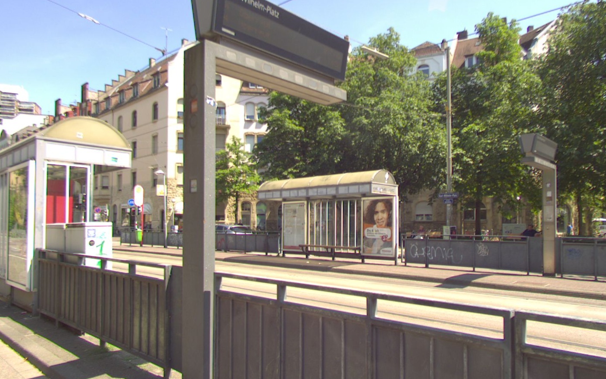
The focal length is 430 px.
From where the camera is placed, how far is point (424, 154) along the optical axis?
23457mm

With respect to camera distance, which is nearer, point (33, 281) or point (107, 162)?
point (33, 281)

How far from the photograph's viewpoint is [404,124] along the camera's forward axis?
24089 millimetres

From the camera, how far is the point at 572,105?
1790cm

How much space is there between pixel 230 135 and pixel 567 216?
34484mm

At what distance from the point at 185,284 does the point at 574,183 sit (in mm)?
17101

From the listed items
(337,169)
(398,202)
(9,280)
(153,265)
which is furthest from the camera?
(337,169)

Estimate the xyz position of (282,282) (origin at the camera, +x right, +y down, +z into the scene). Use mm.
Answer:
(-494, 2277, 10789)

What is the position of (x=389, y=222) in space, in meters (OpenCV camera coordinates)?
(2.73, 1.00, 13.37)

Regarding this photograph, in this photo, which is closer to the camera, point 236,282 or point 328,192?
point 236,282

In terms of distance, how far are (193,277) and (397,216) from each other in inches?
249

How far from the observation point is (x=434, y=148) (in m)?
22.4

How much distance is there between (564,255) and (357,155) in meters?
16.6

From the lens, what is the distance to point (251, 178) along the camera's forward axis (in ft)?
137

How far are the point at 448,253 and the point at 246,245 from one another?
9.28 metres

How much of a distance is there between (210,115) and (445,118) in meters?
25.3

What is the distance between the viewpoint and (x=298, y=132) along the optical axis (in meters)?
29.6

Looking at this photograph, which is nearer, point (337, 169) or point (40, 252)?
point (40, 252)

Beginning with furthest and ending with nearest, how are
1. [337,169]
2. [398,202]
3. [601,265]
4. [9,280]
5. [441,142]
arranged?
[337,169]
[441,142]
[398,202]
[601,265]
[9,280]

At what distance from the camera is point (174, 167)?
1766 inches

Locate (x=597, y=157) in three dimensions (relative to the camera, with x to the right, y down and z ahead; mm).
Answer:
(10920, -1149, 15556)

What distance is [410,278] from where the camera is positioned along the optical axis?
1065 cm

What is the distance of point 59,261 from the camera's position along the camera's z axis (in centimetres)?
562
